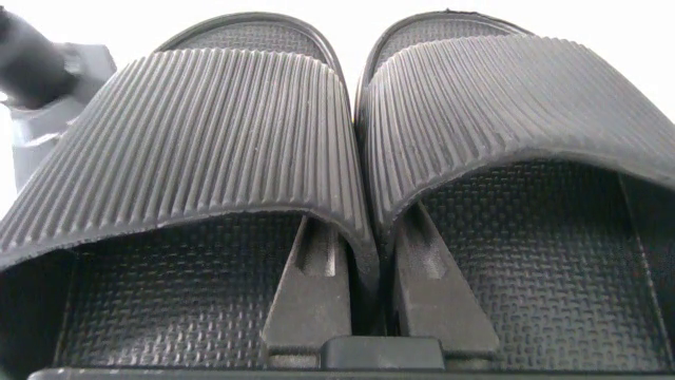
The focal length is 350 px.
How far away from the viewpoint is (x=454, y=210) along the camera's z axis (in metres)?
0.122

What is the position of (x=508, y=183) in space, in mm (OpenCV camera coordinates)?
(68, -3, 134)

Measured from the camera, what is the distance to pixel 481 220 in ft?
0.405

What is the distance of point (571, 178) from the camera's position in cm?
13.2

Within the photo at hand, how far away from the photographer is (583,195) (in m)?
0.130

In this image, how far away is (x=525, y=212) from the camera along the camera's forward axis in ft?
0.425

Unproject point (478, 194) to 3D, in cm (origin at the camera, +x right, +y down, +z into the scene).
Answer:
(5.3, 0.2, 12.8)

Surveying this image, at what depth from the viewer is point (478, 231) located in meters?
0.120

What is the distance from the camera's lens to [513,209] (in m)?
0.130

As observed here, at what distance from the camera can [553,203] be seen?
0.131m
